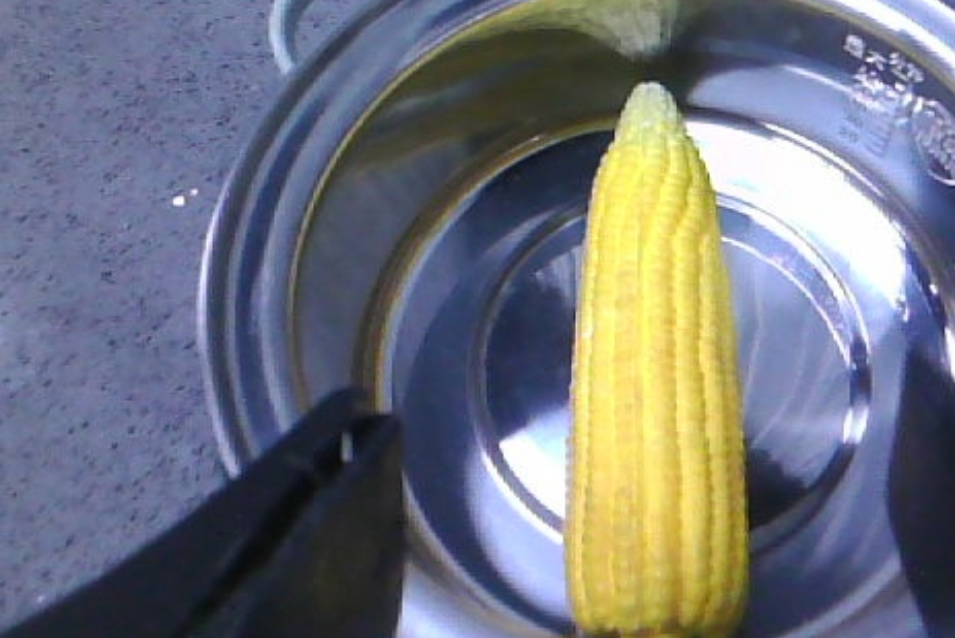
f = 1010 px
- If the end effector travels 5 centimetres straight along where it's pointed, does it stop short of the yellow corn seen at (656, 484)?
A. No B. Yes
- B
- how far is the yellow corn seen at (656, 484) off the gripper centerline, left or right?
- 0.6 centimetres right
- What vertical jog, in the gripper's own frame, puts the fingertips in line with the yellow corn seen at (656, 484)?
A. 10.0 centimetres up B. 10.0 centimetres down
- B
